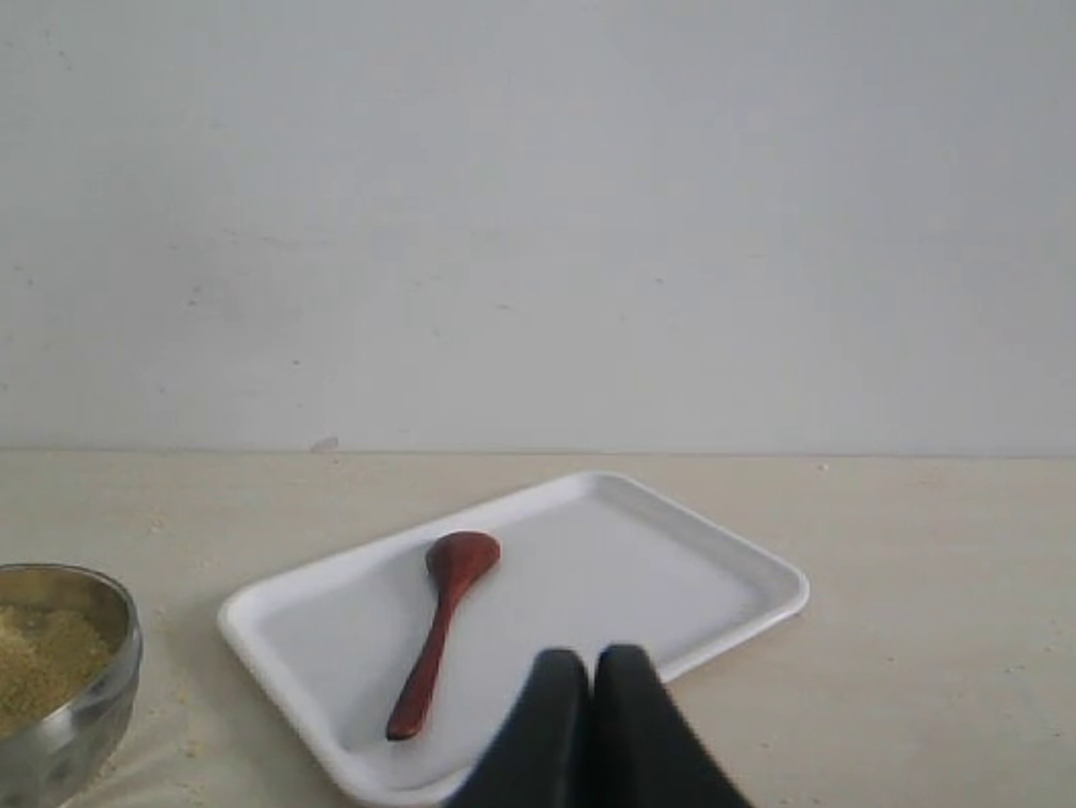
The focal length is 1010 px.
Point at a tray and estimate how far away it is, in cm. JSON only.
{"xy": [745, 585], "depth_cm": 54.7}
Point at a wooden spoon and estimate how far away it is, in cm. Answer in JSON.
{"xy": [439, 626], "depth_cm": 50.4}
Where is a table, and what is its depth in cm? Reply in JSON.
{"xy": [1011, 679], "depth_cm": 47.3}
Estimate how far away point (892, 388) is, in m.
0.67
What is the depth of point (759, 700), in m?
0.46
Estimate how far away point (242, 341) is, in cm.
68.6
